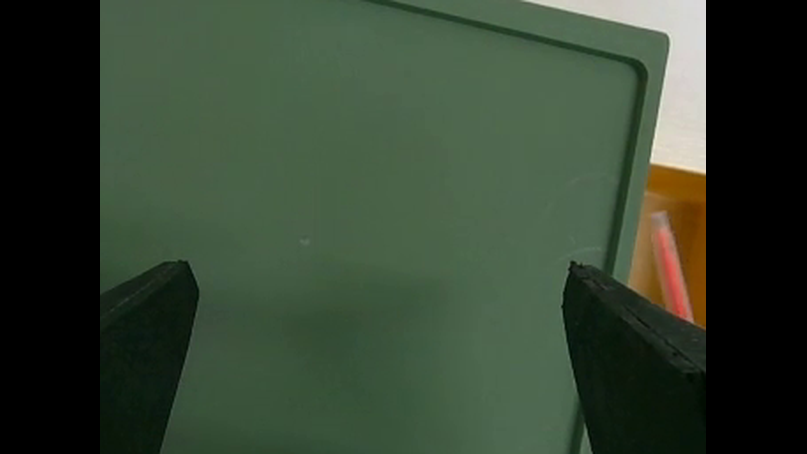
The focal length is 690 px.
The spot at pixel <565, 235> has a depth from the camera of 218 mm.
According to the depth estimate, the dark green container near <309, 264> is 214 mm from the camera.
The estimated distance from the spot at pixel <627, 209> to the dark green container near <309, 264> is 101 mm.
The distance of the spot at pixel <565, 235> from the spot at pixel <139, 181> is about 134 mm.
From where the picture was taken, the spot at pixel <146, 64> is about 216 mm away.
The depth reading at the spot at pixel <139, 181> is 213 mm.
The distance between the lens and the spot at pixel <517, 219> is 218 mm.
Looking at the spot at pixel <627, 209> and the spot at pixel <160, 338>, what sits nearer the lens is the spot at pixel <160, 338>.
